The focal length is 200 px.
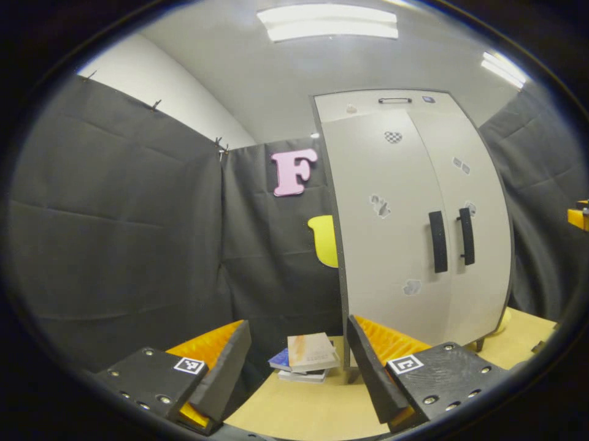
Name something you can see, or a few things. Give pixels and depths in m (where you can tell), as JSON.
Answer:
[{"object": "grey shoe cabinet", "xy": [413, 221], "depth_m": 0.388}, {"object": "table", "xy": [293, 410]}]

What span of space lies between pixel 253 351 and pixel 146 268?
878 millimetres

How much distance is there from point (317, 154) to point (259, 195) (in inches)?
20.62

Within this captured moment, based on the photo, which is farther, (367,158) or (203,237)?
(203,237)

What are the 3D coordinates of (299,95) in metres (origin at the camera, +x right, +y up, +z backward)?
(0.070, 2.021, -2.269)

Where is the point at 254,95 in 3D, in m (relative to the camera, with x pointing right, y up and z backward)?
(-0.545, 1.985, -2.168)

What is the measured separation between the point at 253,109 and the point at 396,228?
2.95m

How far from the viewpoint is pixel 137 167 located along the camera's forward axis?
0.65 metres

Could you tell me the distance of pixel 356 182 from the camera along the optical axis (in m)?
0.50

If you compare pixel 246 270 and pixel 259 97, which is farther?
pixel 259 97

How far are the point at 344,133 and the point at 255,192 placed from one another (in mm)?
833

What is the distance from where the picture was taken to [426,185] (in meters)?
0.38

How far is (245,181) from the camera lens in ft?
4.18

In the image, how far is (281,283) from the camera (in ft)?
3.57

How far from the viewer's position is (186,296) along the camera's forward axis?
0.76m

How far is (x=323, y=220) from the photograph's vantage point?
1156 mm

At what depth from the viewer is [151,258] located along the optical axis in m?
0.65

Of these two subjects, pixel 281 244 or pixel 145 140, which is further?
pixel 281 244
